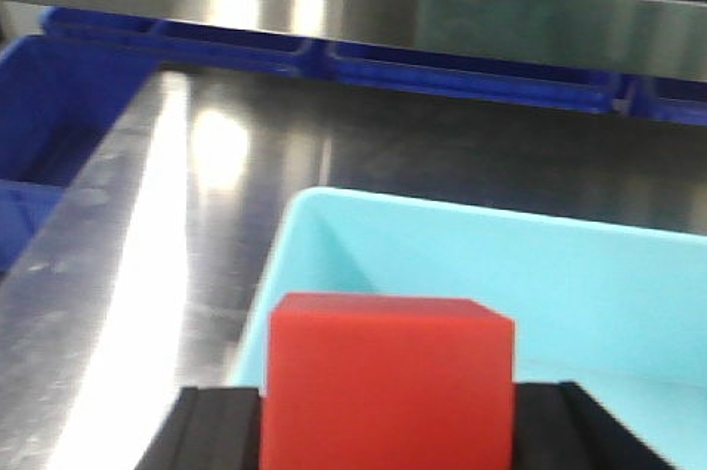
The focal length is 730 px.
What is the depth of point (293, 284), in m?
0.34
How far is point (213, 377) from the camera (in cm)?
39.3
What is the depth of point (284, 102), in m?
0.57
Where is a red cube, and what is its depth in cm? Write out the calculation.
Location: (386, 426)
Endpoints: (262, 429), (512, 429)
Apparent size = 512 − 262 = 250 px
Real size ≈ 3.5 cm
Distance = focal length × real size ÷ apparent size = 730 × 3.5 ÷ 250 = 10.2 cm
